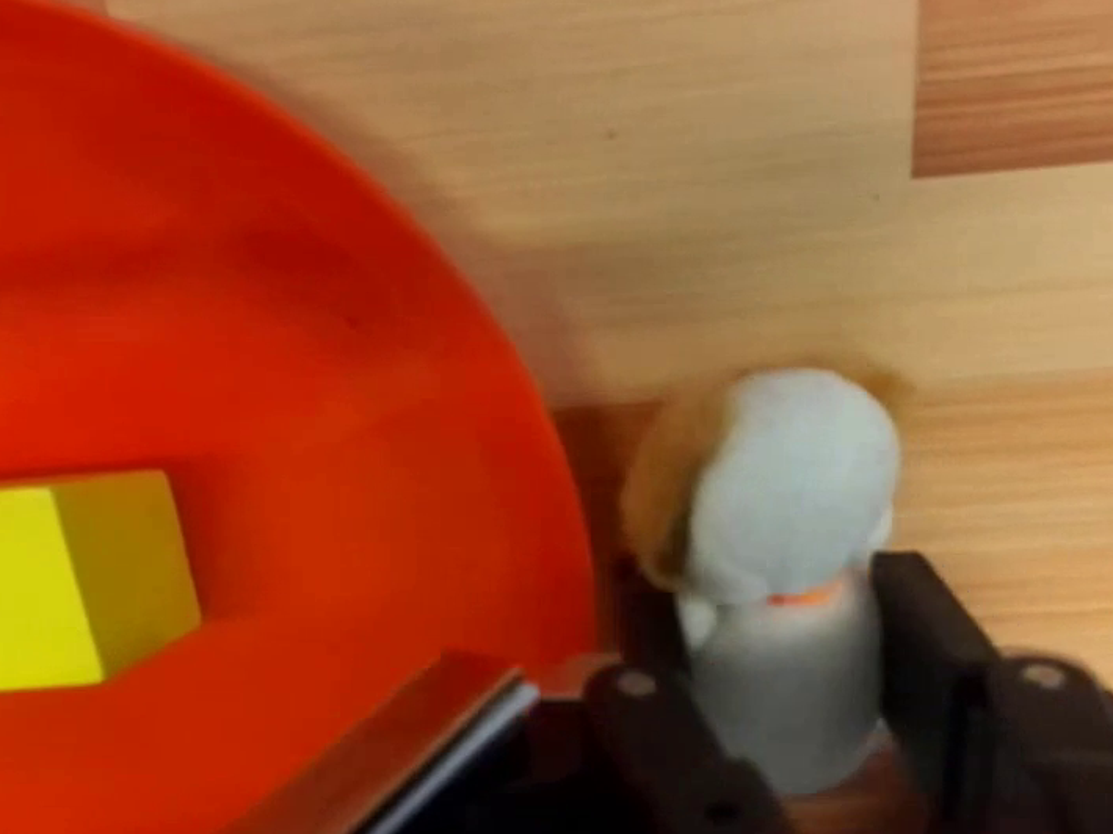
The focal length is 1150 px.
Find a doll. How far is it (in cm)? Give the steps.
Position in the image: (761, 475)
Endpoints: (642, 567), (868, 585)
Size in pixels = sqrt((868 - 642)**2 + (585 - 567)**2) = 227 px
True size ~ 3.3 cm
Distance = focal length * true size / size in pixels = 1150 * 3.3 / 227 = 16.7 cm
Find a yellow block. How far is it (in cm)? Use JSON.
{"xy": [8, 585], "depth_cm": 14.8}
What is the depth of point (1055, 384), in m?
0.181
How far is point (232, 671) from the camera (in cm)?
19.9
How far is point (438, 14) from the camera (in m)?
0.162
